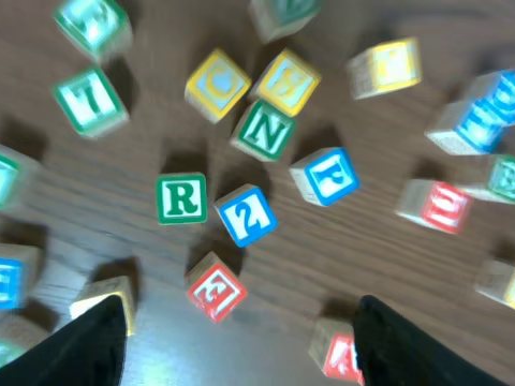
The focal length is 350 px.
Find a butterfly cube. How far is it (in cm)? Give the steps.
Pixel: (217, 291)
Opposite edges: (196, 305), (229, 272)
Size in the image = √((229 - 196)² + (305 - 272)²) = 47 px
Physical size ≈ 3.0 cm
Depth = focal length × physical size / size in the image = 350 × 3.0 / 47 = 22.3 cm
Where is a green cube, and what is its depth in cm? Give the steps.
Pixel: (181, 187)
Opposite edges: (156, 199), (206, 197)
Size in the image = √((206 - 156)² + (199 - 197)²) = 50 px
Physical size ≈ 3.0 cm
Depth = focal length × physical size / size in the image = 350 × 3.0 / 50 = 21.0 cm
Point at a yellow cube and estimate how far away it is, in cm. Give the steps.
Pixel: (285, 86)
Opposite edges: (273, 104), (303, 61)
Size in the image = √((303 - 273)² + (104 - 61)²) = 52 px
Physical size ≈ 3.4 cm
Depth = focal length × physical size / size in the image = 350 × 3.4 / 52 = 22.9 cm
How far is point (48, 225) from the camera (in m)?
0.230
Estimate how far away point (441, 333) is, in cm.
29.4
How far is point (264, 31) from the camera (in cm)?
24.0
